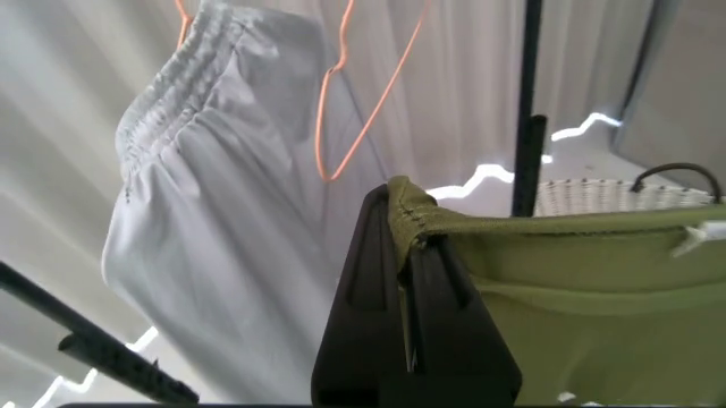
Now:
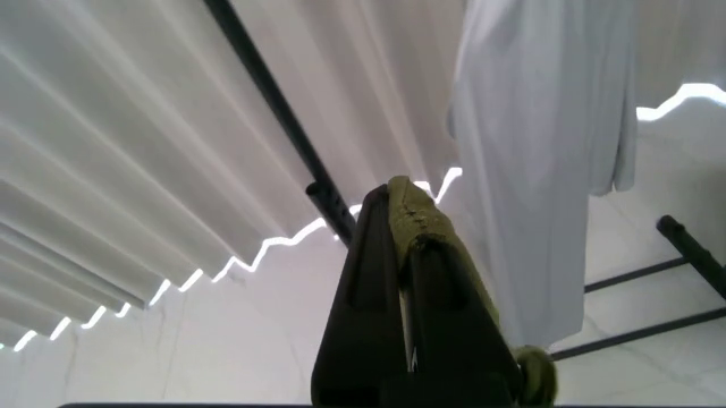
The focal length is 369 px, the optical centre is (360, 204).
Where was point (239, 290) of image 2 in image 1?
out of view
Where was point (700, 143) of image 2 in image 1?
[495, 214]
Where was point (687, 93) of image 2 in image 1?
[483, 173]
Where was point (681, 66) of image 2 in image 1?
[473, 153]
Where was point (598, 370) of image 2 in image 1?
out of view
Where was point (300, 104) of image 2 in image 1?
hidden
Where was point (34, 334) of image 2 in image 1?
out of view
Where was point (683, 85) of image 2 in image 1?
[478, 166]
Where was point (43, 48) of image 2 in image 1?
out of view
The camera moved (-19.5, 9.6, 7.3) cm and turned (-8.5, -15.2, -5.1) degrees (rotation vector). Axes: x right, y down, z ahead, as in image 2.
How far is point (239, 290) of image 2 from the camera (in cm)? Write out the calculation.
Same point in image 1: out of view, so can't triangulate
Depth ≈ 143.1 cm
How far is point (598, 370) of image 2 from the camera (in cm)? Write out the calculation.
Same point in image 1: out of view, so can't triangulate
Depth ≈ 87.2 cm
